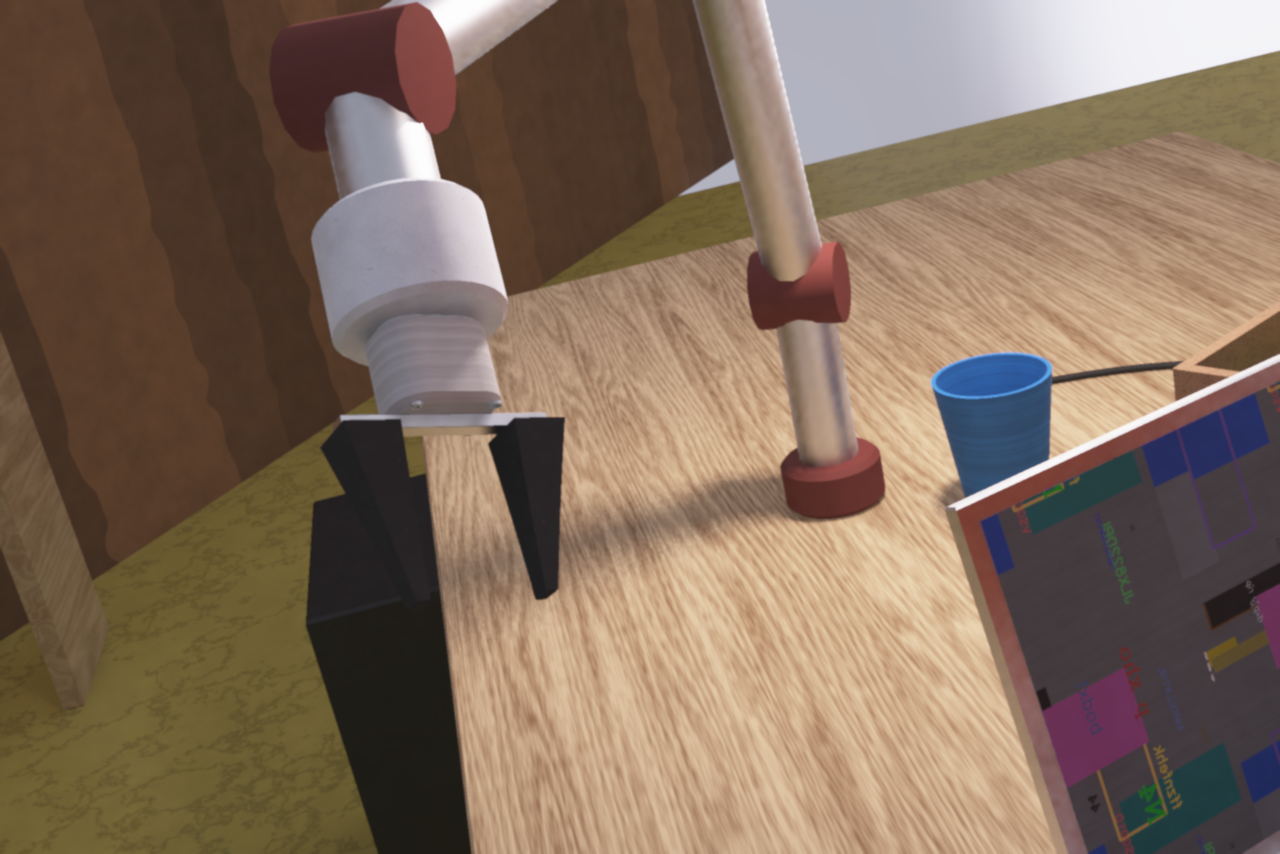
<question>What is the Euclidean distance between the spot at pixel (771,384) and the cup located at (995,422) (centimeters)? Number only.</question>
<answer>37.1</answer>
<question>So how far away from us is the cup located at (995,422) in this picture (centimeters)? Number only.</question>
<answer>103.8</answer>
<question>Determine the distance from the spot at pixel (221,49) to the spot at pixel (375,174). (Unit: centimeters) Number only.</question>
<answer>323.8</answer>
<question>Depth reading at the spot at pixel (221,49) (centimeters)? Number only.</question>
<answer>366.7</answer>
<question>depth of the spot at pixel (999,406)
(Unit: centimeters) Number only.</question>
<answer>103.1</answer>
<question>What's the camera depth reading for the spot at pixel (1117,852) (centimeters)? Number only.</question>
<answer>66.1</answer>
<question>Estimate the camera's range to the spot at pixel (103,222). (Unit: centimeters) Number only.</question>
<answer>338.2</answer>
